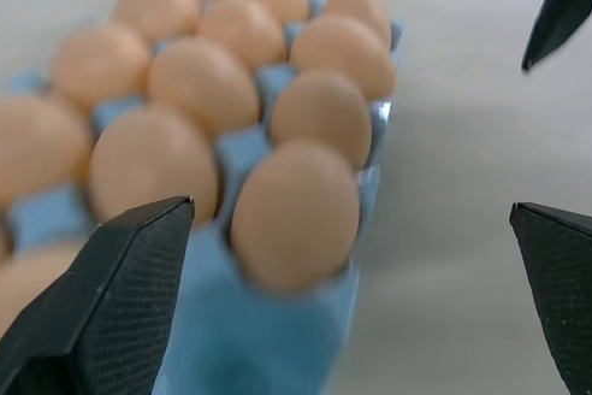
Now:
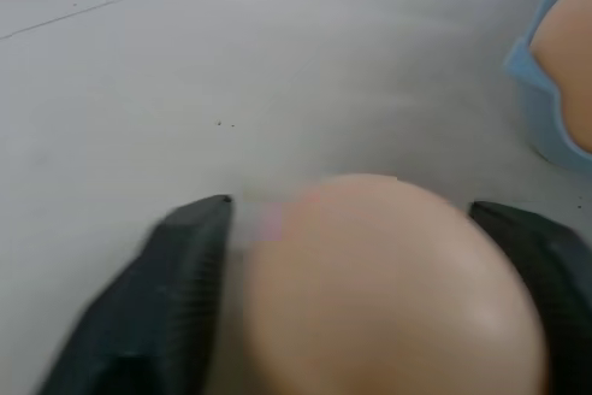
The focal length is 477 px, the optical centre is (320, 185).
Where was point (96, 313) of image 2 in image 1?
on the gripper
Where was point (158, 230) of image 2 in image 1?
on the gripper
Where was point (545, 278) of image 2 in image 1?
on the gripper
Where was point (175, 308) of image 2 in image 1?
on the gripper
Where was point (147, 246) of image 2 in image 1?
on the gripper
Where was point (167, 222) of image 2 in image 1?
on the gripper
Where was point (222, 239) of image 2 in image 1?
on the gripper
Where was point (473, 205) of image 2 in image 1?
on the gripper
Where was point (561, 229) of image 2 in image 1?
on the gripper
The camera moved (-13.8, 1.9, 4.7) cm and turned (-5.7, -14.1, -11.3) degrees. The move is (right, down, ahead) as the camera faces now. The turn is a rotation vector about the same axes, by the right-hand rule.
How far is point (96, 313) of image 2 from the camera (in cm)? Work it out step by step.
In image 1: it moves with the camera, so can't triangulate
Depth by eye ≈ 6.5 cm
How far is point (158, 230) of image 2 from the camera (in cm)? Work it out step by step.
In image 1: it moves with the camera, so can't triangulate
Depth by eye ≈ 7.7 cm
